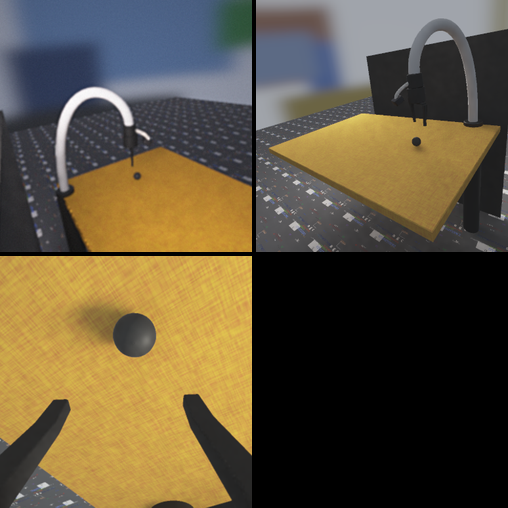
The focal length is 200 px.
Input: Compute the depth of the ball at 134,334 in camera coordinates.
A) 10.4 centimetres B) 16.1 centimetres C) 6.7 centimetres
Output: B) 16.1 centimetres
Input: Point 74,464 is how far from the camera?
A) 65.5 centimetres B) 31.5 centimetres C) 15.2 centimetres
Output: B) 31.5 centimetres
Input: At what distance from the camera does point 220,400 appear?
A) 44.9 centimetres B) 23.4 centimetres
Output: B) 23.4 centimetres
